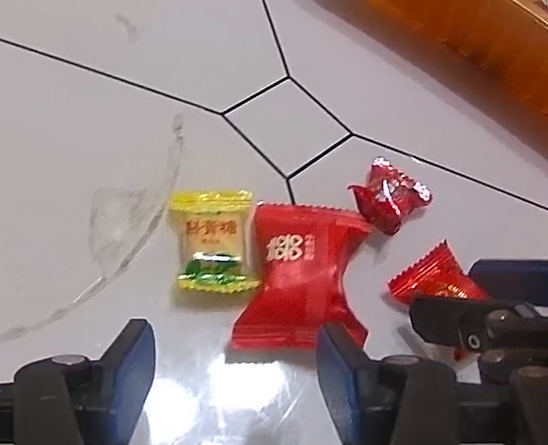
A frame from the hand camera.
State how much farther from the camera the surface at column 541, row 174 is than the surface at column 318, row 409.
84 millimeters

how far away is the surface at column 265, row 388 from the camera in this shot
222 millimeters

Need the closer of the surface at column 363, row 420 and the surface at column 505, row 184 to the camera.
the surface at column 363, row 420

Estimate the real-world distance between the surface at column 346, row 180 and the surface at column 106, row 106.
116 millimeters

From where this photo was taken, how far away is the surface at column 106, row 106?
273 millimeters

Tell me how far into the scene the surface at column 346, row 180 sits, measured from the camera.
278 millimeters

